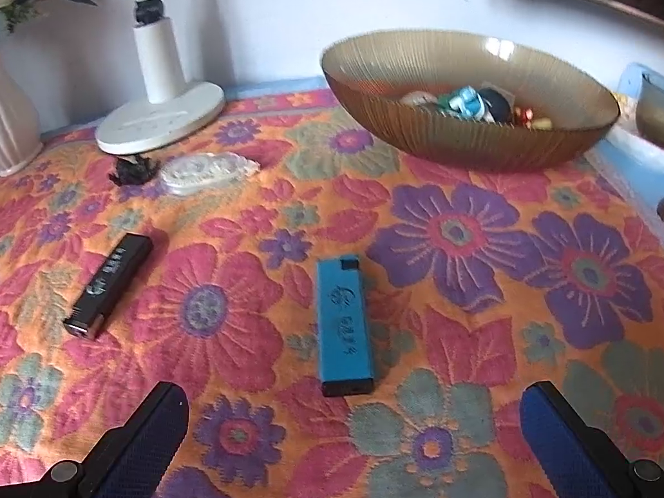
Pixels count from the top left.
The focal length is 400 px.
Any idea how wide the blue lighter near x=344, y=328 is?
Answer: About 2.4 cm.
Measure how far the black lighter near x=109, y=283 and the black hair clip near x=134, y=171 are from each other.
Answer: About 13.5 cm.
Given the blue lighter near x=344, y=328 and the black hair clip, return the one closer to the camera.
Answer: The blue lighter.
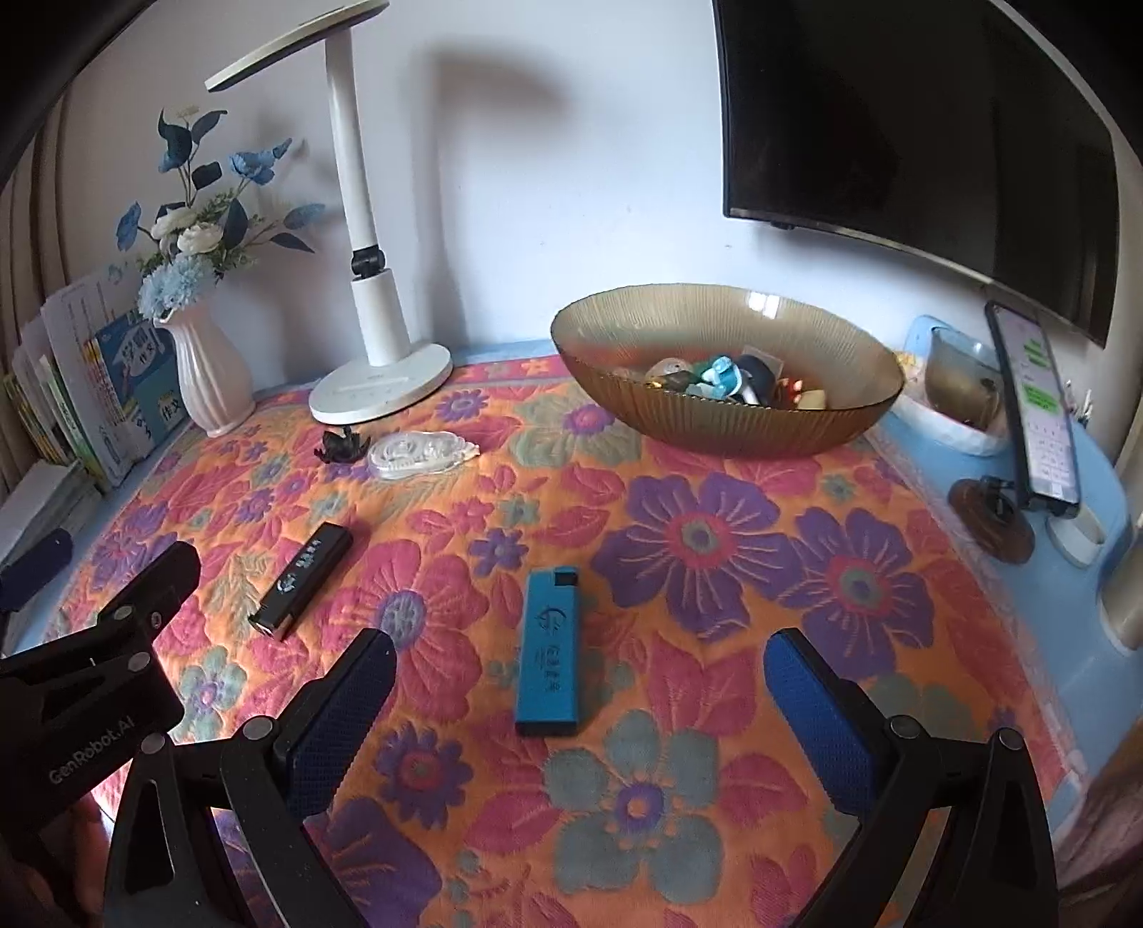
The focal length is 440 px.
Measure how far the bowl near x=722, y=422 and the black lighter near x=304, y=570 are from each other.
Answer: About 24.4 cm.
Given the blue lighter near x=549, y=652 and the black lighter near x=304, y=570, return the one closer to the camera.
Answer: The blue lighter.
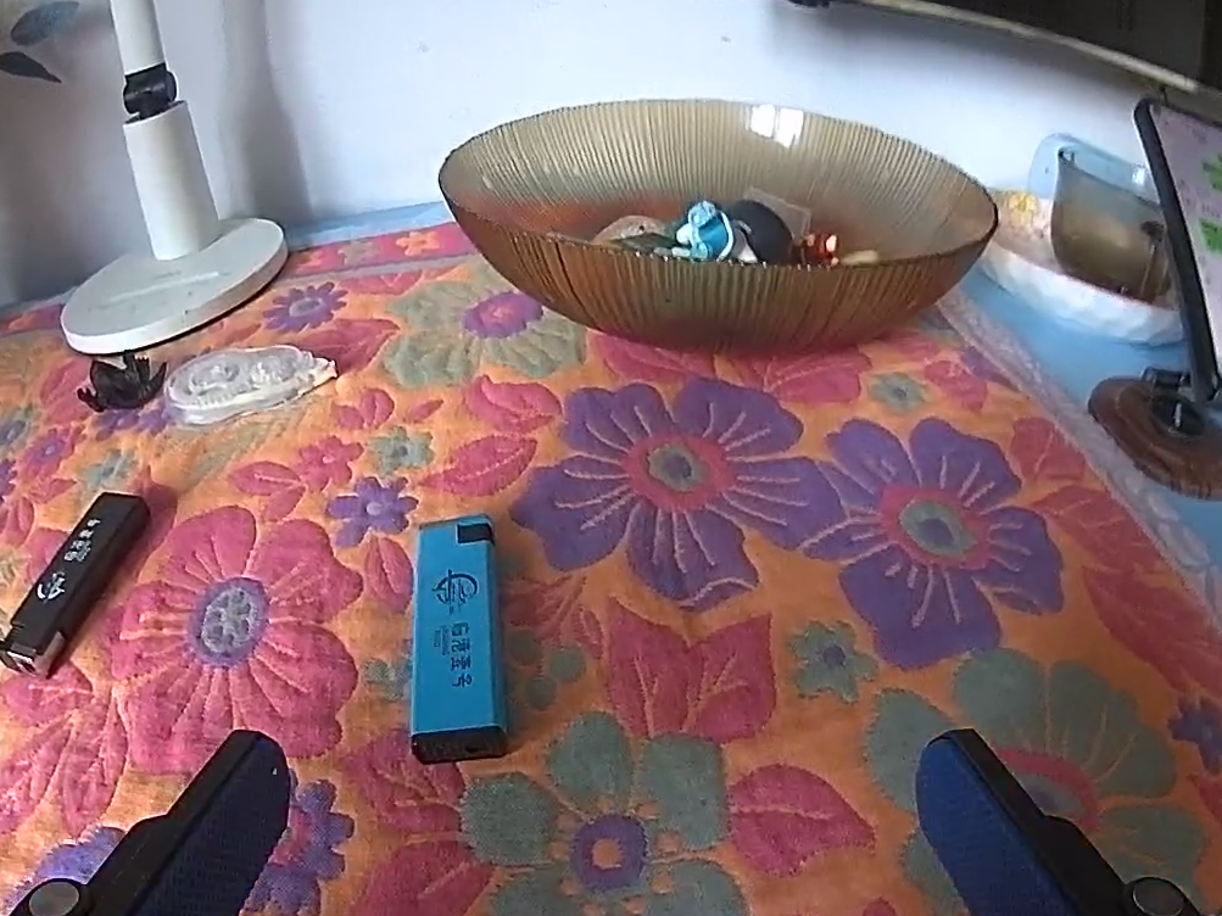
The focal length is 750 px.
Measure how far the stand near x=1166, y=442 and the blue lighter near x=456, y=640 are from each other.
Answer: About 32.3 cm.
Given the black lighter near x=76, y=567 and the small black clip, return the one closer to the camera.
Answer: The black lighter.
